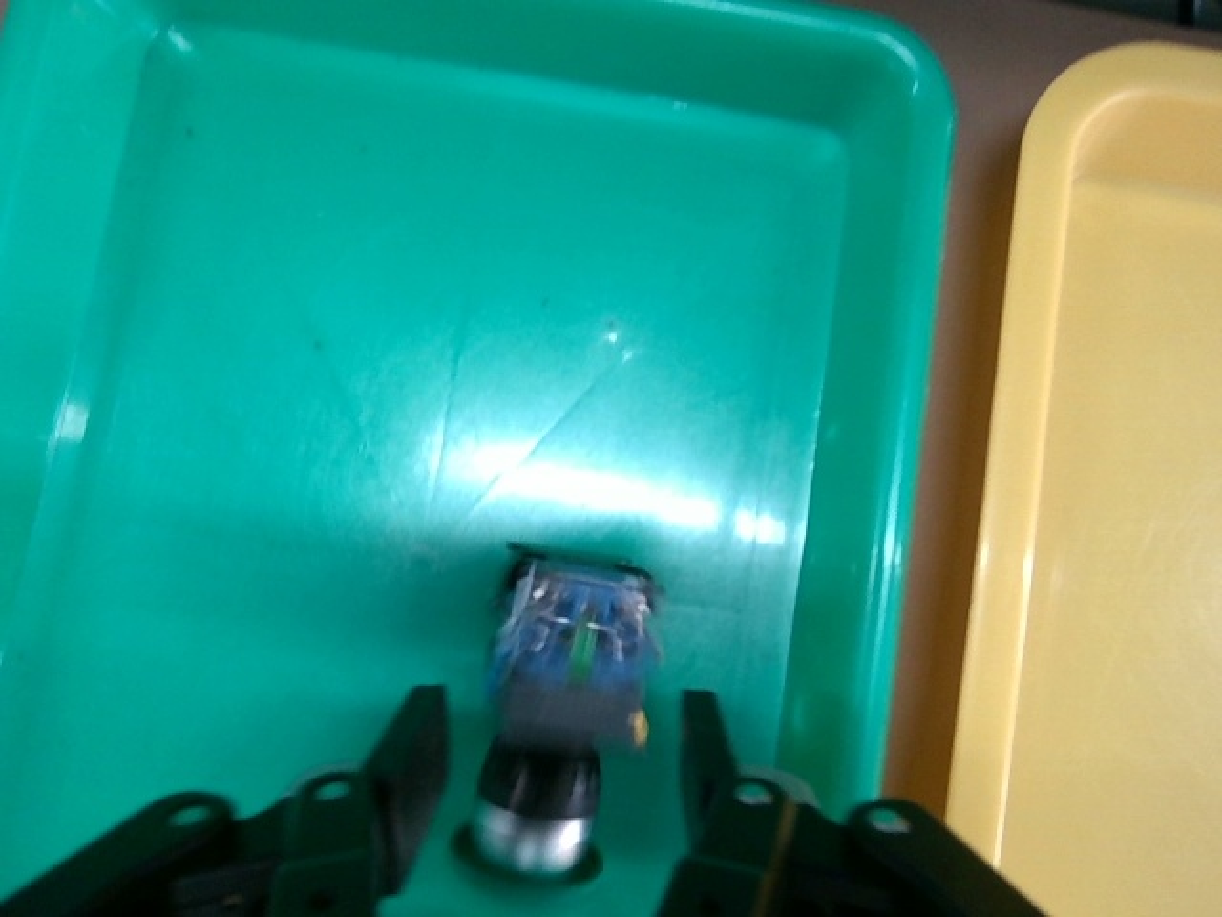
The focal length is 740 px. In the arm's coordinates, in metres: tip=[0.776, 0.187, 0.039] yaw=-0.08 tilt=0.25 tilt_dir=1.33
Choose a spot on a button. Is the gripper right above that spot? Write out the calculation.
Button: at (571, 660)
Spot straight below the gripper: (567, 730)
Gap right in the image: about 0.001 m
Gap up in the image: about 0.016 m
Image right, in the arm's axes = (cos(yaw), sin(yaw)) = (cos(-0.08), sin(-0.08)) = (0.997, -0.080)
Image up, in the arm's axes = (-sin(yaw), cos(yaw)) = (0.080, 0.997)
Move = gap right * image right + gap up * image up = 0.001 * (0.997, -0.080) + 0.016 * (0.080, 0.997) = (0.002, 0.016) m
New position = tip + move = (0.776, 0.187) + (0.002, 0.016) = (0.778, 0.203) m
Distance to move = sqrt(0.002^2 + 0.016^2) = 0.016 m
Lined up (within 0.02 m)? 0.016 < 0.02, so yes
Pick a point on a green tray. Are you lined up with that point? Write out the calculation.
Green tray: at (289, 289)
Spot straight below the gripper: (567, 730)
Gap right in the image: about -0.079 m
Gap up in the image: about 0.115 m
Image right, in the arm's axes = (cos(yaw), sin(yaw)) = (cos(-0.08), sin(-0.08)) = (0.997, -0.080)
Image up, in the arm's axes = (-sin(yaw), cos(yaw)) = (0.080, 0.997)
Move = gap right * image right + gap up * image up = -0.079 * (0.997, -0.080) + 0.115 * (0.080, 0.997) = (-0.070, 0.121) m
New position = tip + move = (0.776, 0.187) + (-0.070, 0.121) = (0.706, 0.308) m
Distance to move = sqrt((-0.070)^2 + 0.121^2) = 0.140 m
Lined up (within 0.02 m)? 0.140 >= 0.02, so no
